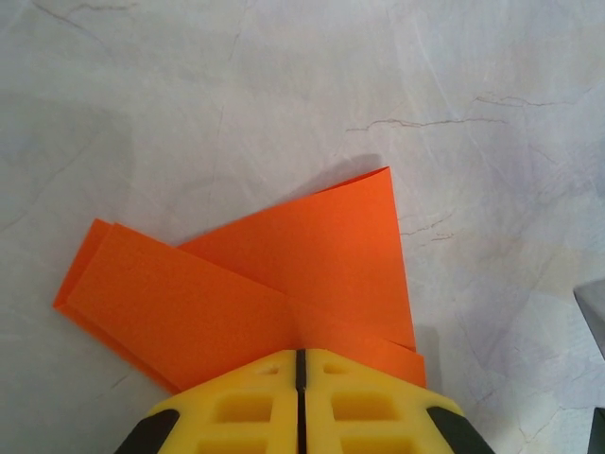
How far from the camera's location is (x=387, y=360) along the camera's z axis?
0.108 m

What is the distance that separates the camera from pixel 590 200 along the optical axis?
0.598 ft

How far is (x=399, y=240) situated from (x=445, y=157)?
0.105 ft

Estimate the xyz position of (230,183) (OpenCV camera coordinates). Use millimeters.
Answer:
(-14, -9, 78)

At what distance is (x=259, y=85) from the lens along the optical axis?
0.078 metres

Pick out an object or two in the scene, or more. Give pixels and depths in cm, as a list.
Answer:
- orange paper [285,273]: 8.5 cm

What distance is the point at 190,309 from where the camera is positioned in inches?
2.87

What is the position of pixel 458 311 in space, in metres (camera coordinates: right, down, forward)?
(0.058, 0.030, 0.132)

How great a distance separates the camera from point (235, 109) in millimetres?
76

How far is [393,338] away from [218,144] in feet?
0.245

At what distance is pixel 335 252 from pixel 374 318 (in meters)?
0.025

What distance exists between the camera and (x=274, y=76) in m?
0.079

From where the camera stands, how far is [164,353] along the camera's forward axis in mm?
71

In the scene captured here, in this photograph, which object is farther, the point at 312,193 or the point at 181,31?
the point at 312,193

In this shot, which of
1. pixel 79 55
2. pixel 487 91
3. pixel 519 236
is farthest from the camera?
pixel 519 236

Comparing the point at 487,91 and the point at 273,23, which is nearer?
the point at 273,23

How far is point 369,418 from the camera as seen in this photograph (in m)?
0.072

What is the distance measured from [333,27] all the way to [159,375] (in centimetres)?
8.5
